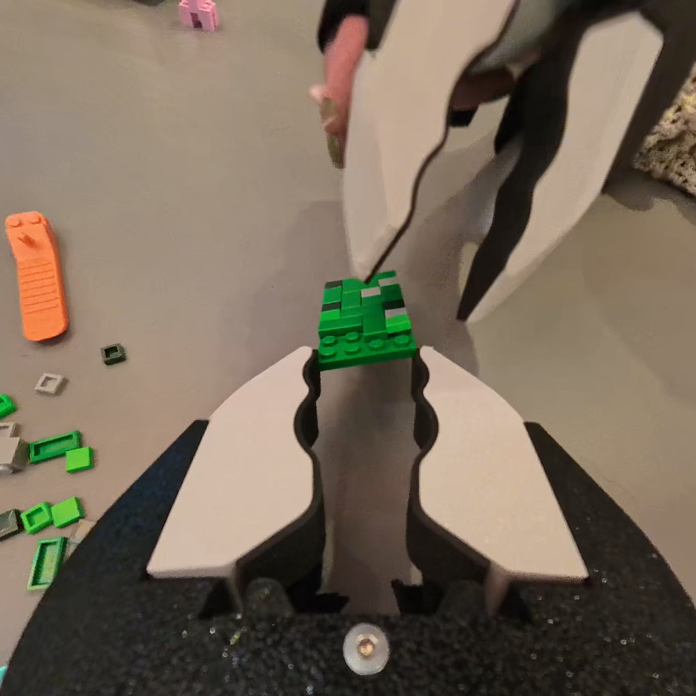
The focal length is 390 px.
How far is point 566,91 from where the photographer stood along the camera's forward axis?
0.371 ft

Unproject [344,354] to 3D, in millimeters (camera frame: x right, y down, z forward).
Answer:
(-1, 3, 126)

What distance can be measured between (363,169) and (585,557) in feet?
0.346

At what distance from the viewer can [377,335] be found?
128mm

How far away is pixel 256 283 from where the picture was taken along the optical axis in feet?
0.670

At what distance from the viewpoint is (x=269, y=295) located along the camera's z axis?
0.658ft

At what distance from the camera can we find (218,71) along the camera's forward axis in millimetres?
311

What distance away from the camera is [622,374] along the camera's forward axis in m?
0.193

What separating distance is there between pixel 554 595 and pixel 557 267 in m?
0.217

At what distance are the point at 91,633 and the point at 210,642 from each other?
0.062 feet

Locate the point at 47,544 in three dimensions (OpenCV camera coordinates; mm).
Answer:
(-102, 67, 130)

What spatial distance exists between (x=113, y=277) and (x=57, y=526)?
11.6cm

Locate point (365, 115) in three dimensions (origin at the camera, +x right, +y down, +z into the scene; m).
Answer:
(0.005, -0.061, 0.108)

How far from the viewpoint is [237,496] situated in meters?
0.073

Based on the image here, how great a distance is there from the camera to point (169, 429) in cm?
15.8

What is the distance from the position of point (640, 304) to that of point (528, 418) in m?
0.113

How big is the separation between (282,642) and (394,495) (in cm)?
10.9

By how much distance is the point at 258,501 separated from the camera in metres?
0.072
